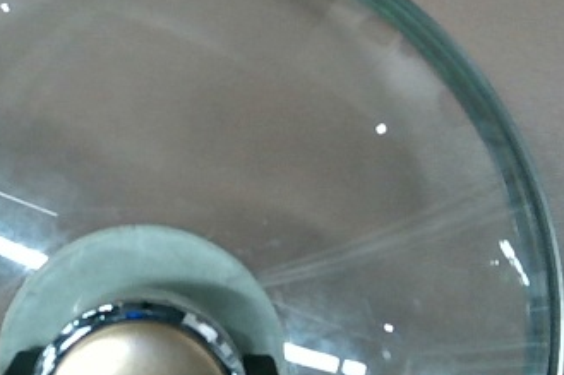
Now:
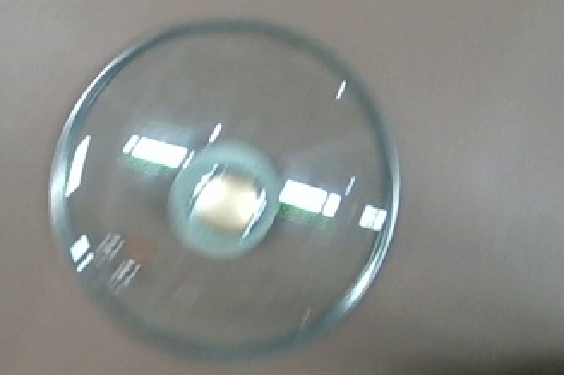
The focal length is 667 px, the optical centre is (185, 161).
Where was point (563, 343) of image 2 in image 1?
out of view
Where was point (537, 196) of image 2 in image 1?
out of view
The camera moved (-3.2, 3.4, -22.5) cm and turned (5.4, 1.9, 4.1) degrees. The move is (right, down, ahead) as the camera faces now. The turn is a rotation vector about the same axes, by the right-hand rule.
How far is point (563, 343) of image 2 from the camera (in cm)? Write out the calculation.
In image 1: out of view, so can't triangulate
Depth by eye: about 47.2 cm
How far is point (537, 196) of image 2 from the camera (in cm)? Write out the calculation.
In image 1: out of view, so can't triangulate
Depth by eye: about 46.6 cm
